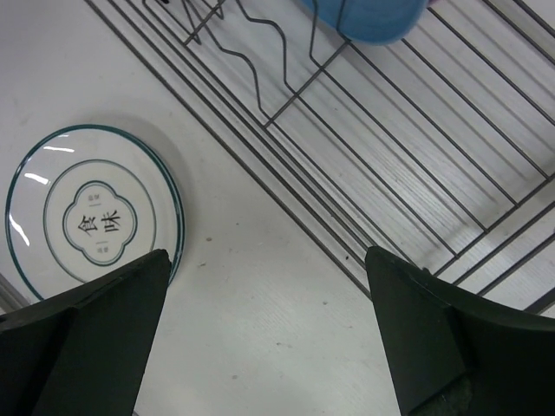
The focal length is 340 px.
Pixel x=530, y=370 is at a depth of 5.3 cm.
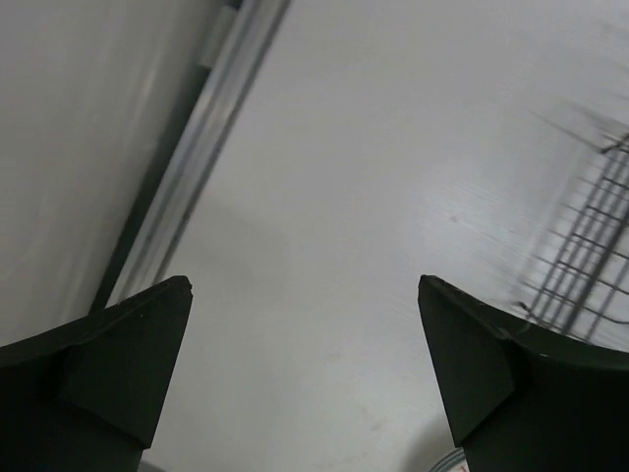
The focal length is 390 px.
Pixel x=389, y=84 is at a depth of 39.3 cm.
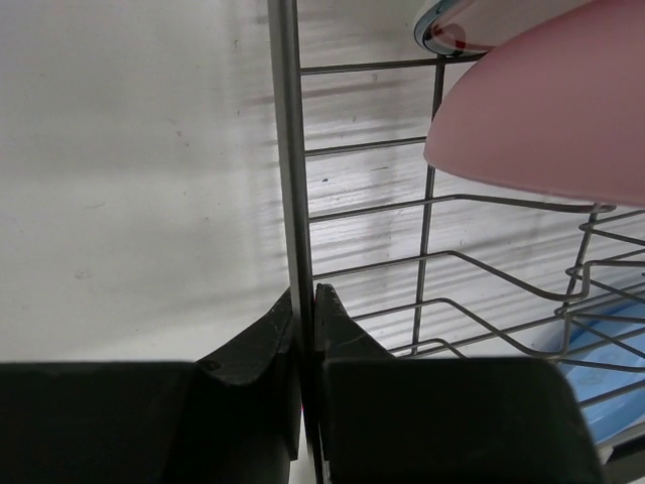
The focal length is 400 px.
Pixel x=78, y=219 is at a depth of 16.9 cm.
